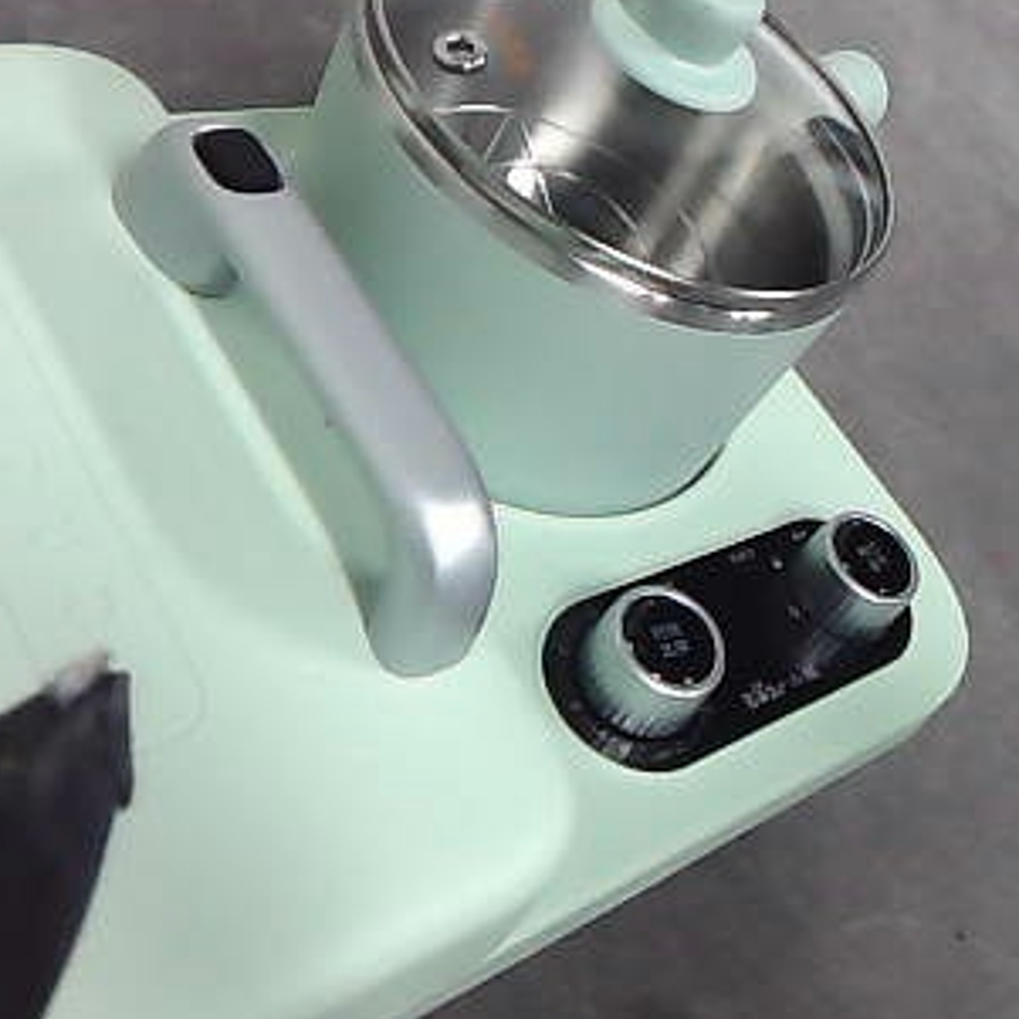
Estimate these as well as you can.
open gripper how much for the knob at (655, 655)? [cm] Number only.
3.9
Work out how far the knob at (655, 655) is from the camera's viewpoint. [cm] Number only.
39.1
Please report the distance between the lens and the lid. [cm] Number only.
41.1
